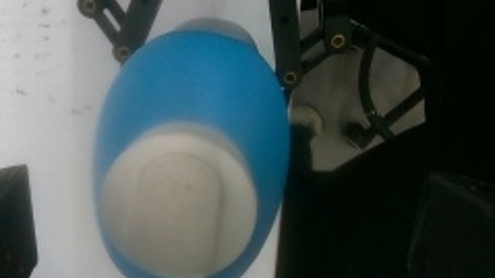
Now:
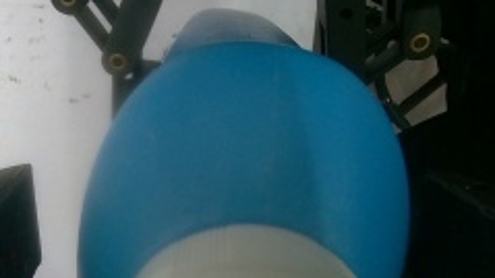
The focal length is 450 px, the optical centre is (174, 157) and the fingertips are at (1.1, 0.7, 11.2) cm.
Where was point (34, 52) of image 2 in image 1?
[39, 67]
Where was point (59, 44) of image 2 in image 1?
[63, 60]
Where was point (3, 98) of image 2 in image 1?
[10, 109]
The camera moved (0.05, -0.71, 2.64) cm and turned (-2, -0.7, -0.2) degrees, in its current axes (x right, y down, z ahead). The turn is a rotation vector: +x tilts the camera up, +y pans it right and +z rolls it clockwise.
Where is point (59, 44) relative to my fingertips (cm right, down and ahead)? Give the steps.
Same point in image 1: (63, 60)
Lens distortion: small
With the camera's turn undone = (63, 60) rotated by (2, 0.7, 0.2) degrees = (68, 43)
Disparity in x = 68 − 59 = 9 px, too small to triangulate
Estimated depth ≈ 31.4 cm
Right of the camera = (x − centre x) × depth ÷ focal length = (59 − 174) × 31.4 ÷ 450 = -8.0 cm
Down from the camera = (y − centre y) × depth ÷ focal length = (44 − 157) × 31.4 ÷ 450 = -7.9 cm
Offset = (right, down, depth) − fingertips = (-8.0, -7.9, 31.4) − (1.1, 0.7, 11.2) = (-9.1, -8.6, 20.2) cm
Is that point where the fingertips would close? no
